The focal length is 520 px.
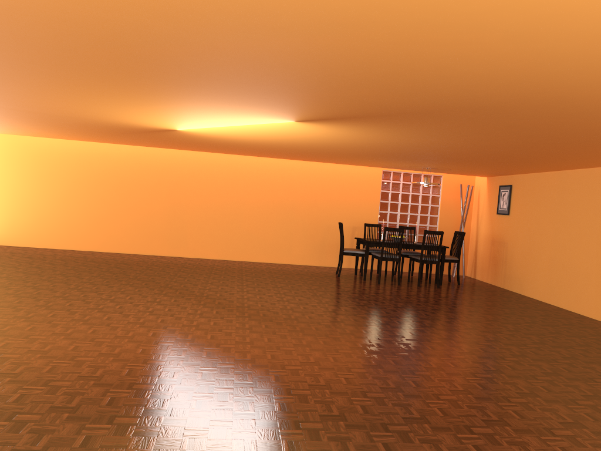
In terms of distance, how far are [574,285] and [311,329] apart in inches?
147

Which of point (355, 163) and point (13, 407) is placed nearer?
point (13, 407)

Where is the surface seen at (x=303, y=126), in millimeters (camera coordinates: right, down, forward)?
(23, -879, 4628)

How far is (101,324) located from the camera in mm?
3937

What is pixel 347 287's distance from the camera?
673 cm

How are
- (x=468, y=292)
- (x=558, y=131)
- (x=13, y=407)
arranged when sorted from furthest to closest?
(x=468, y=292)
(x=558, y=131)
(x=13, y=407)

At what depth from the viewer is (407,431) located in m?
2.45

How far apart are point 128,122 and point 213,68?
2.82 meters

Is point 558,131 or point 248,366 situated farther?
point 558,131

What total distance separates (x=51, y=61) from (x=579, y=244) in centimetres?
585

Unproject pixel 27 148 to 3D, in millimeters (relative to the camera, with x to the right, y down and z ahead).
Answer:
(-4295, -1216, 8200)

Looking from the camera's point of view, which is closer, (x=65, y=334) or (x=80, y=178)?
(x=65, y=334)

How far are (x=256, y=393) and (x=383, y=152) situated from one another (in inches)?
160

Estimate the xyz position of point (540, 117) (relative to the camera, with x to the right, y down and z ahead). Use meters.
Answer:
(1.58, -0.71, 3.41)

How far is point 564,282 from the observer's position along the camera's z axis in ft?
21.1

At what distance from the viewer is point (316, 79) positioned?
2.86m

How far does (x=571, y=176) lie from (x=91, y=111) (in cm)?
555

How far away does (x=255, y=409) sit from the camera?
256 cm

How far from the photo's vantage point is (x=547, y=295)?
676cm

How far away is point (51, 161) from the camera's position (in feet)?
27.1

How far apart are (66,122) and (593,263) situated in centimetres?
611

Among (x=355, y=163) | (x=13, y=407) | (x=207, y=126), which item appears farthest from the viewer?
(x=355, y=163)

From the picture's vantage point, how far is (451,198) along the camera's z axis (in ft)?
29.7
